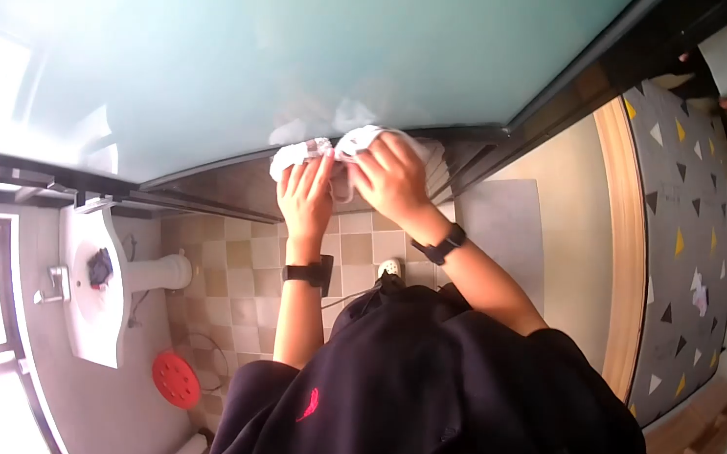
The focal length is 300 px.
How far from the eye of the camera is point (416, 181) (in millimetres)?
378

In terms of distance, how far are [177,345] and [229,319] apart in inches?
16.39

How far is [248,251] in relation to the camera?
139.8cm

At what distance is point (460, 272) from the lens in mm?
378

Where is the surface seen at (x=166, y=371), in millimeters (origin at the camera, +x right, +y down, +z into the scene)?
(-949, 686, 1102)

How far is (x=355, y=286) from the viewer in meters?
1.33

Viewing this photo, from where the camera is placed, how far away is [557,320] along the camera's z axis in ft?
4.21

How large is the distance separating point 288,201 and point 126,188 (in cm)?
31.7

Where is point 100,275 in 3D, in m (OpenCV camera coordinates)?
(-0.932, 0.151, 0.755)

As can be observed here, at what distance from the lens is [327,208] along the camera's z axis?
0.43 meters

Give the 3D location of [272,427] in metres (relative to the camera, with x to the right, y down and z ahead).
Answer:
(-0.072, 0.159, 0.193)

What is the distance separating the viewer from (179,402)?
43.20 inches

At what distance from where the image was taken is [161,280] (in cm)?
121.0

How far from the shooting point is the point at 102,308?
791 millimetres
